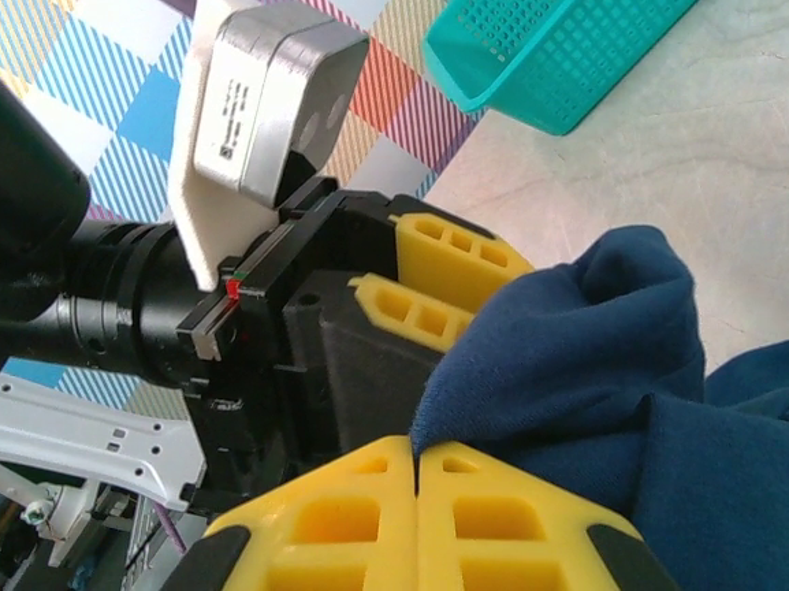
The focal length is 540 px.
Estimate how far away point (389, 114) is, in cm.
68.7
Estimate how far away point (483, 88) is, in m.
0.542
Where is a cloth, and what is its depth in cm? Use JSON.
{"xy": [573, 379], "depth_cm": 10.8}
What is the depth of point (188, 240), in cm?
15.6
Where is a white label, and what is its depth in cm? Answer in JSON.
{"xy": [237, 77], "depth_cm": 12.8}
